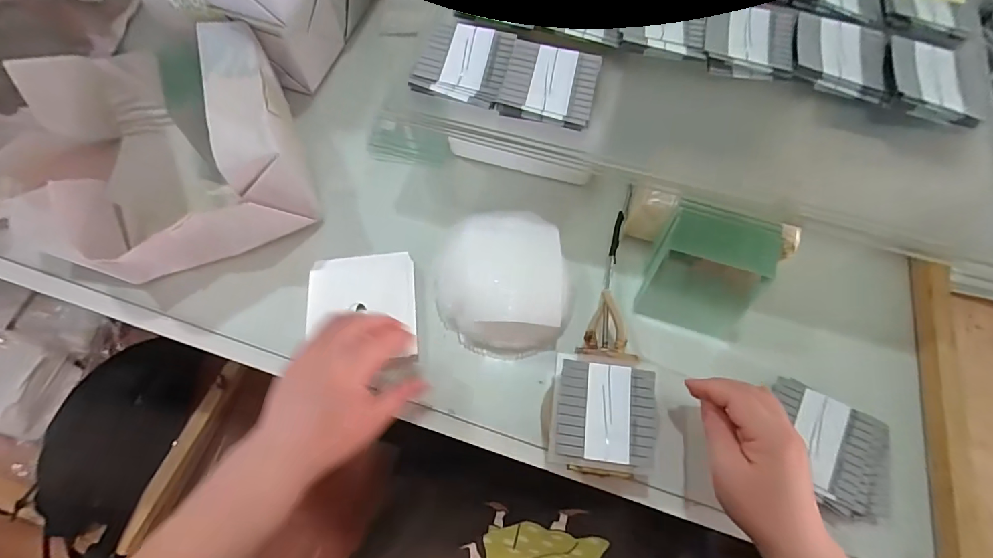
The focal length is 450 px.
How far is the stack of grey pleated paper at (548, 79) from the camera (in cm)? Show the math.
Edge pixels: (504, 75), (594, 94)
Physical span ≈ 8.1 cm
Apparent span = √((594 - 504)² + (94 - 75)²) = 92 px
Depth = focal length × physical span / apparent span = 450 × 8.1 / 92 = 39.6 cm
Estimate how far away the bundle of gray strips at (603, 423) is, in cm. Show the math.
Edge pixels: (603, 362), (603, 470)
Physical span ≈ 9.0 cm
Apparent span = 470 - 362 = 108 px
Depth = focal length × physical span / apparent span = 450 × 9.0 / 108 = 37.5 cm
